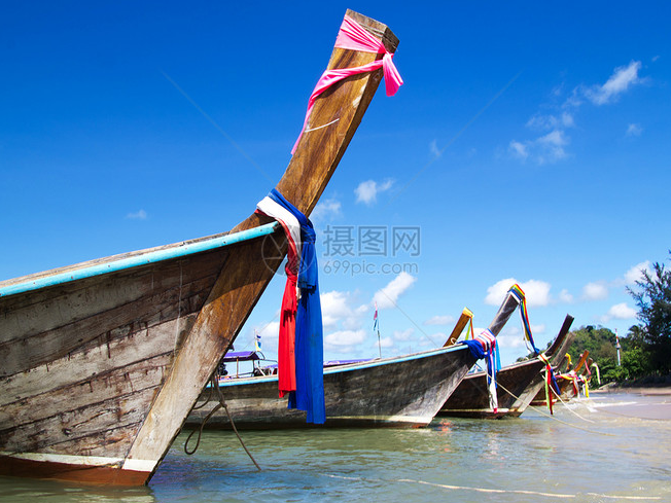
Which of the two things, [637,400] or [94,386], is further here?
[637,400]

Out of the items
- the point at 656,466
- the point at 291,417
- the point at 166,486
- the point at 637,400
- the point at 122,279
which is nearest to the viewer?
the point at 122,279

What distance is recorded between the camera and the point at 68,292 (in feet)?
11.5

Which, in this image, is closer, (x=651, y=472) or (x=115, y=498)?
(x=115, y=498)

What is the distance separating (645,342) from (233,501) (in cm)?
4382

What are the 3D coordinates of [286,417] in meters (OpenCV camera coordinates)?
(-0.89, 3.02, 9.55)

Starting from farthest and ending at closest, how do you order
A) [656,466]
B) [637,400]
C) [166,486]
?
[637,400]
[656,466]
[166,486]

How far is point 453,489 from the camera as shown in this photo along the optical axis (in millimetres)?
4288

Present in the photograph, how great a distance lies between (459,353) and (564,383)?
14.0 metres

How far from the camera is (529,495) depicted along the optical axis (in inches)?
157

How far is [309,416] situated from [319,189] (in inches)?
62.7

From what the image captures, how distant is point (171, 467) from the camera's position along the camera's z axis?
536 centimetres

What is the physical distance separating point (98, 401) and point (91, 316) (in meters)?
0.60

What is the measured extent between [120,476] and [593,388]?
55895 mm

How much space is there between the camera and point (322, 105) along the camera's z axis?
12.4 feet

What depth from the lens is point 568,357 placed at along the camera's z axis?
744 inches

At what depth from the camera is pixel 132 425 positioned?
3.64 meters

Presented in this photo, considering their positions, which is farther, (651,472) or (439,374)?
(439,374)

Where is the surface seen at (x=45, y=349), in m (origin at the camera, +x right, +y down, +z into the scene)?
(-1.96, 0.66, 3.56)

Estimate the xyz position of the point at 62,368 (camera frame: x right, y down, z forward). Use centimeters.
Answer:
(-187, 80, 360)

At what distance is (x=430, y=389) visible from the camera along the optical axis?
9.97m

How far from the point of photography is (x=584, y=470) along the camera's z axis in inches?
207

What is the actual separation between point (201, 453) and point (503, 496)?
4.26m
